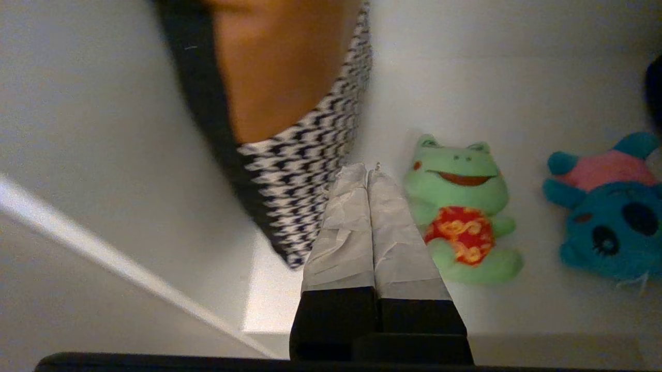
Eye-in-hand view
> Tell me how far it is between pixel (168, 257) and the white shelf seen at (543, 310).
385mm
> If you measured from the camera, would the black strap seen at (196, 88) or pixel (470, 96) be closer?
The black strap seen at (196, 88)
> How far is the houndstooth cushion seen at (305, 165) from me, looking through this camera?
289mm
